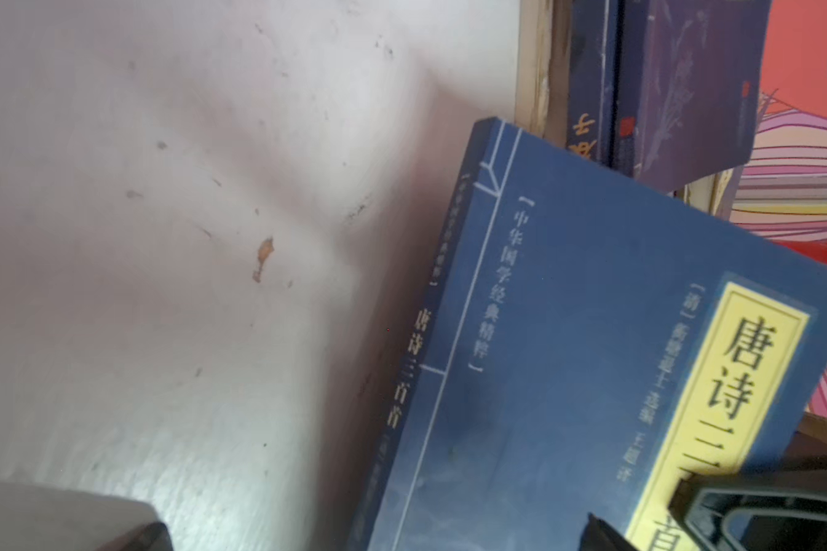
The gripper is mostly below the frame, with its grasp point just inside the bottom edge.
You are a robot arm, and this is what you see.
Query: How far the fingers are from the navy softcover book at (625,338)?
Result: 95 mm.
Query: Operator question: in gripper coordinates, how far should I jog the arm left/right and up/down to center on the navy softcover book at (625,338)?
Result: Right 78 mm; up 24 mm.
